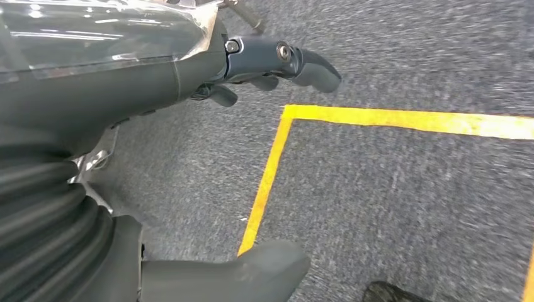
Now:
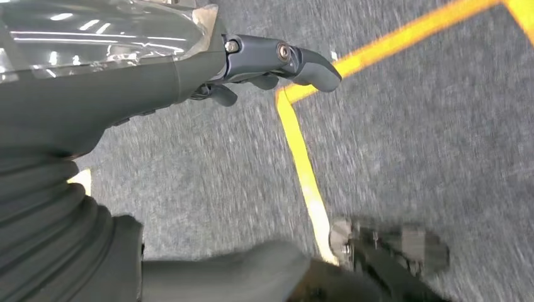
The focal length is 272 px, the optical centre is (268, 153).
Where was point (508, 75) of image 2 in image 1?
out of view
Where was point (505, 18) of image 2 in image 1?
out of view
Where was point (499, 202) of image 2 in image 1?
out of view
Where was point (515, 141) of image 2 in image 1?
out of view
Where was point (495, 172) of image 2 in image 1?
out of view
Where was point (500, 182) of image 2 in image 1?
out of view
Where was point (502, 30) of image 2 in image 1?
out of view
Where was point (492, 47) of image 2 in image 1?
out of view
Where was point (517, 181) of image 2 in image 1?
out of view
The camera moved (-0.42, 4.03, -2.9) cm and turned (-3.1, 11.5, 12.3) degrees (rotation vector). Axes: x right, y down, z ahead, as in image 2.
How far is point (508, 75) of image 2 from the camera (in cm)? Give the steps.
Same point in image 1: out of view, so can't triangulate
Depth by eye ≈ 42.3 cm
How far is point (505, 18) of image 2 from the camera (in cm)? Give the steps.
Same point in image 1: out of view, so can't triangulate
Depth by eye ≈ 43.2 cm
